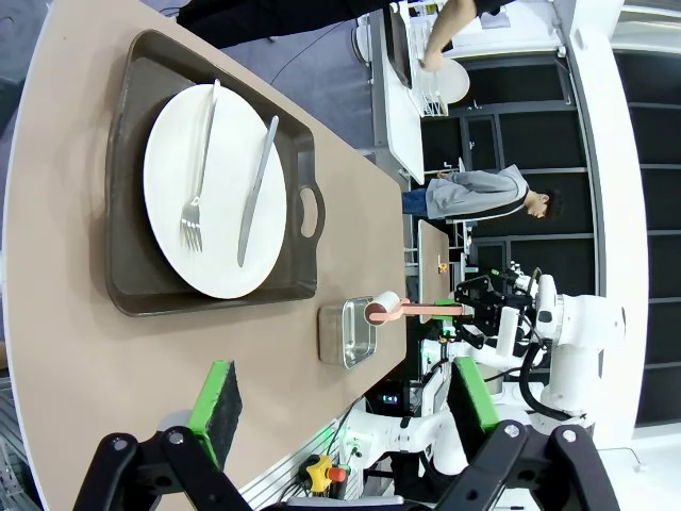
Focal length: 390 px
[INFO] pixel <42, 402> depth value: 23.4 centimeters
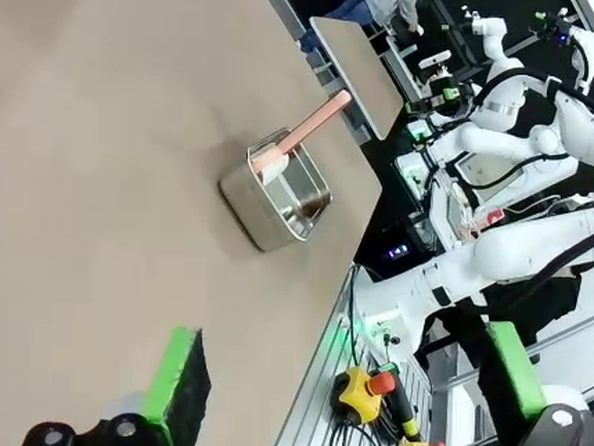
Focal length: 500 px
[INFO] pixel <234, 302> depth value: 51.6 centimeters
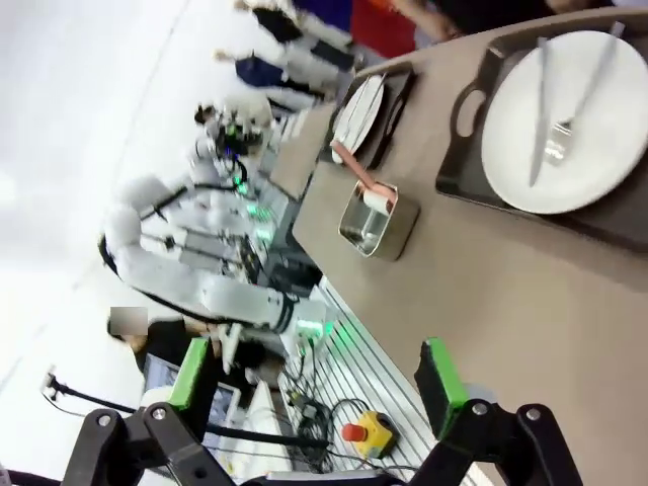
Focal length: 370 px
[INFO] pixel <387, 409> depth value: 74.2 centimeters
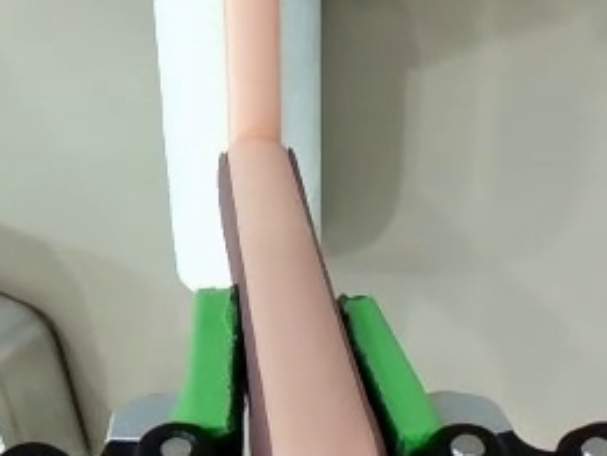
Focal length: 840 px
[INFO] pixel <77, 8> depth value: 28.7 centimeters
